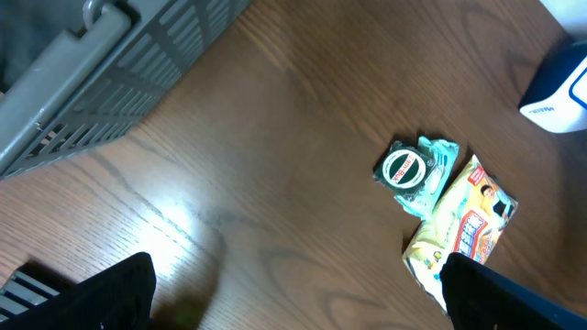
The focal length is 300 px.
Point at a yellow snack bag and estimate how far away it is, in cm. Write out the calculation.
Pixel: (475, 207)
Edges: (420, 284), (497, 184)
Span in pixels = sqrt((497 - 420)**2 + (284 - 184)**2) = 126 px
True span ~ 18.8 cm
Distance = focal length * true span / span in pixels = 300 * 18.8 / 126 = 44.8 cm
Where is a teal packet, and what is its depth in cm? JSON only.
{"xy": [438, 149], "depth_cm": 42.0}
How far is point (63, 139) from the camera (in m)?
0.205
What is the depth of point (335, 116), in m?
0.422
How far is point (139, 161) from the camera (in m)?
0.384
